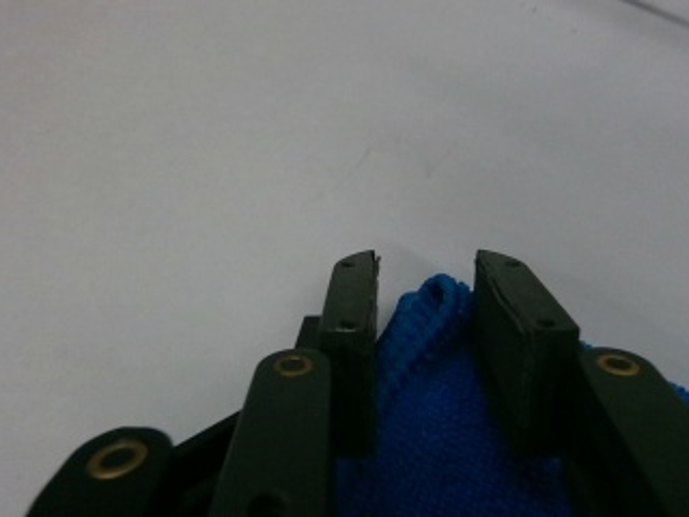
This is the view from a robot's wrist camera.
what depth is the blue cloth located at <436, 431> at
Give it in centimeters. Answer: 8.2
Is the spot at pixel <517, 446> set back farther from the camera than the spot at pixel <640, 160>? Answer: nope
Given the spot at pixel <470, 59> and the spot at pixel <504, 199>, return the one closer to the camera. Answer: spot at pixel <504, 199>
